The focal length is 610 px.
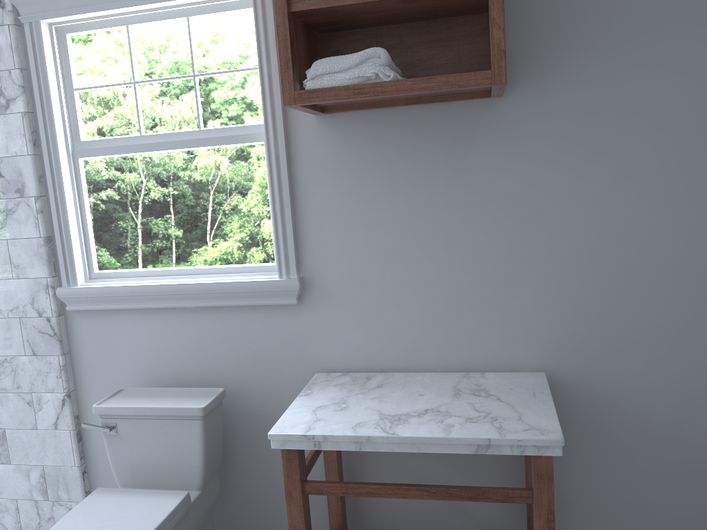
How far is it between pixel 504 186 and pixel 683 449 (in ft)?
3.57

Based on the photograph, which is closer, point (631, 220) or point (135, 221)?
point (631, 220)

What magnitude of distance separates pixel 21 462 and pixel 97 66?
1199 cm

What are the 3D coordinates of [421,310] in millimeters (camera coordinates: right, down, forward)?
(244, 162, 2200)

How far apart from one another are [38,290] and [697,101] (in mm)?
4721

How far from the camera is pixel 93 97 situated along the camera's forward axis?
554 inches

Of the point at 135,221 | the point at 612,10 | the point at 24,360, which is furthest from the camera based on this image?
the point at 135,221

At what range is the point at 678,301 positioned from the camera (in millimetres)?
2016

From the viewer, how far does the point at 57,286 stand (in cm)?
249

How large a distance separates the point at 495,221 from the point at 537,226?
0.14 meters

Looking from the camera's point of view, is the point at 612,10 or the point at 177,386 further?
the point at 177,386

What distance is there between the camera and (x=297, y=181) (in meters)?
2.22

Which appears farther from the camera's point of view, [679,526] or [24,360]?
[24,360]

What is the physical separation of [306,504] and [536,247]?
1121 millimetres

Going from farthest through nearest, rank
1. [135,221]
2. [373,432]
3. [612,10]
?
[135,221] > [612,10] > [373,432]

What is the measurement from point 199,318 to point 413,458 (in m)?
0.98

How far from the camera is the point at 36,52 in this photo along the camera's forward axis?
2.32m

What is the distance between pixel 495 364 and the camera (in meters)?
2.17

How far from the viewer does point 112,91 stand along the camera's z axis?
14.2 m

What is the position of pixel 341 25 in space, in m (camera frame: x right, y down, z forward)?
(-0.04, -0.78, 2.01)

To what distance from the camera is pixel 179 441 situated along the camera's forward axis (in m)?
2.19

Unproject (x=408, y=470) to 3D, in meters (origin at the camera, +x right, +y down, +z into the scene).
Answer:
(0.21, 0.78, 2.31)

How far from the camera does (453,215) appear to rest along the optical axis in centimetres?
212
